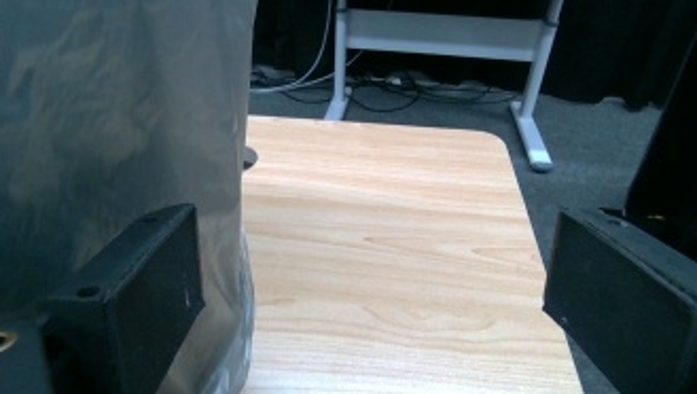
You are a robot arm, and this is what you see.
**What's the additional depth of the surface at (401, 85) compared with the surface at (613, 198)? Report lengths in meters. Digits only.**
0.61

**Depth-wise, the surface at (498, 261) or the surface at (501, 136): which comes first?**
surface at (498, 261)

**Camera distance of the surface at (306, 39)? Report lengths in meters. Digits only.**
2.00

